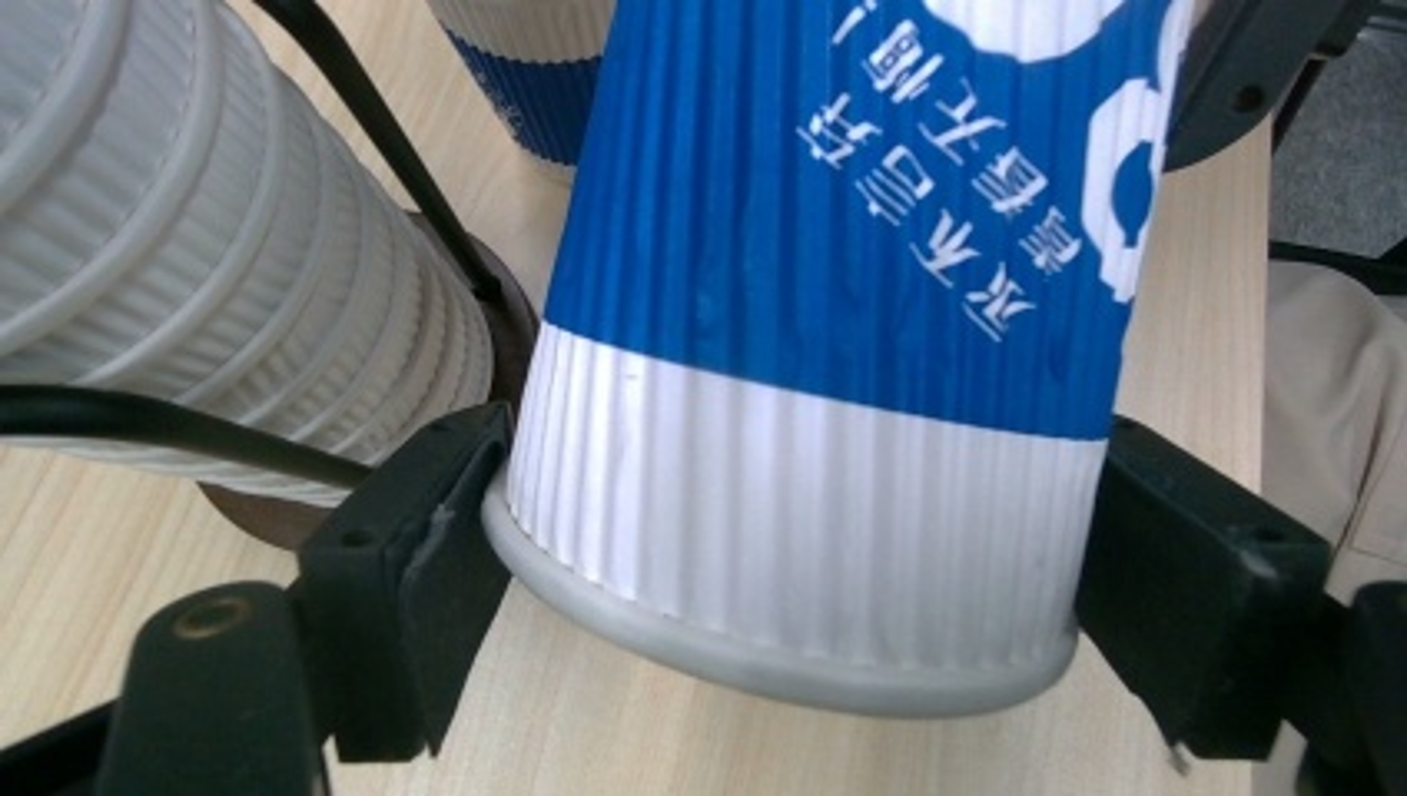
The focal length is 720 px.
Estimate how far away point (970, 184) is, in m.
0.059
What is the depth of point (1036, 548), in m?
0.068
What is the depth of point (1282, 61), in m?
0.089
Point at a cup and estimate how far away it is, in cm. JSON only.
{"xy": [831, 333], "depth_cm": 6.1}
